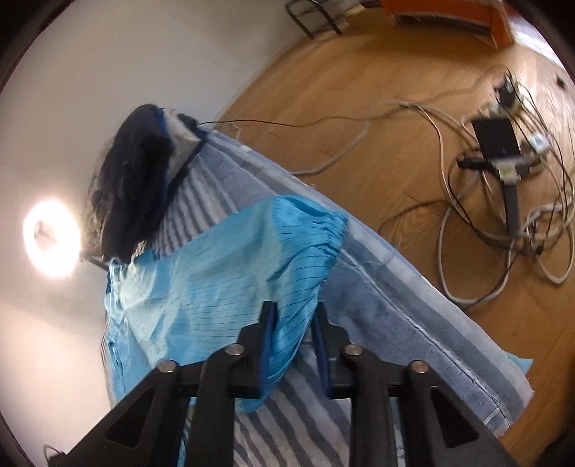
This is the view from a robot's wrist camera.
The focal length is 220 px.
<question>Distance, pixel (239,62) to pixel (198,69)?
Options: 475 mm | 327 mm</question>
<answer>327 mm</answer>
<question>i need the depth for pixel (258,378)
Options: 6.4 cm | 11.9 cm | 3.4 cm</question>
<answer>6.4 cm</answer>
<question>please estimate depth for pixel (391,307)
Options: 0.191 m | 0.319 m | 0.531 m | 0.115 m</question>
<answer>0.115 m</answer>
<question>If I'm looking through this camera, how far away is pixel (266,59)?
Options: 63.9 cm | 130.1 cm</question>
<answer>130.1 cm</answer>
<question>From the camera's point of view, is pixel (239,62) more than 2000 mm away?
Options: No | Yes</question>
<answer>No</answer>
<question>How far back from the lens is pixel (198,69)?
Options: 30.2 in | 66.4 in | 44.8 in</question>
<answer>44.8 in</answer>
